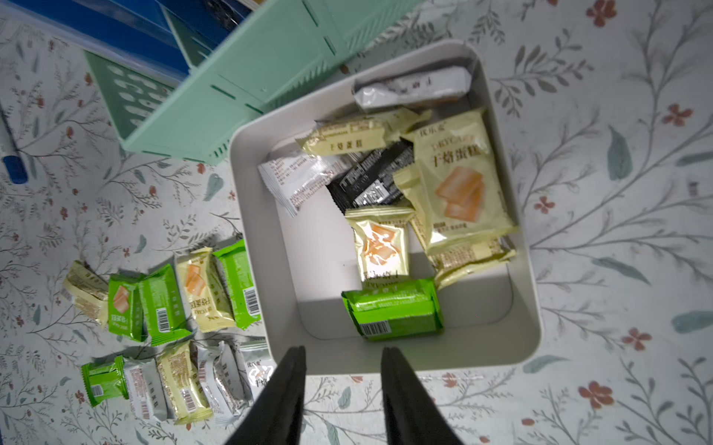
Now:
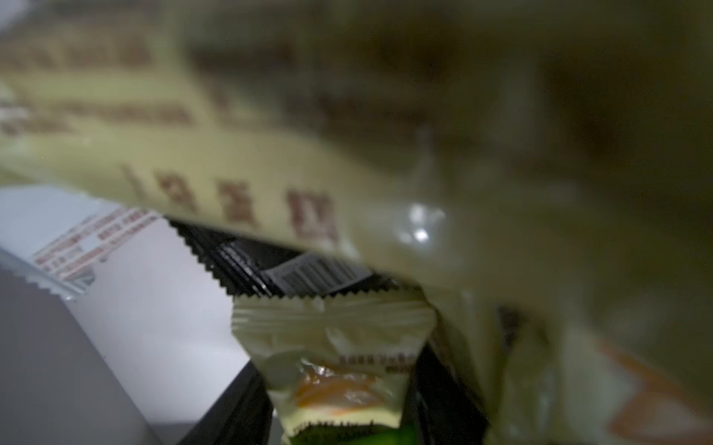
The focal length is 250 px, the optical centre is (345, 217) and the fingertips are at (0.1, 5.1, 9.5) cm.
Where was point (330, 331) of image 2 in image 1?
[377, 215]
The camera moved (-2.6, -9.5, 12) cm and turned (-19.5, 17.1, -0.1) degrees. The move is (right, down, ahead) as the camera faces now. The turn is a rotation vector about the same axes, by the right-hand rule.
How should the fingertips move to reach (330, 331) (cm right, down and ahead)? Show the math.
In image 1: (377, 215)
Lens distortion: small
With the camera's turn undone = (377, 215) rotated by (19.5, -17.1, 0.1) degrees = (301, 125)
Parallax in y = 125 - 331 = -206 px
Pixels from centre = 125 - 217 = -92 px
Depth = (focal length · move down - pixels from centre · move ahead) / parallax = (250 · (-9.5) - (-92) · 12) / (-206) = (-2375 - (-1104)) / (-206) = -1271 / (-206) = 6.2 cm
Right of the camera ≈ -0.4 cm
Down from the camera ≈ 2.6 cm
From the fingertips = (right, down, depth) - fingertips = (-0.4, 2.6, 6.2) - (0.1, 5.1, 9.5) = (-0.5, -2.5, -3.3) cm
Between the fingers? no
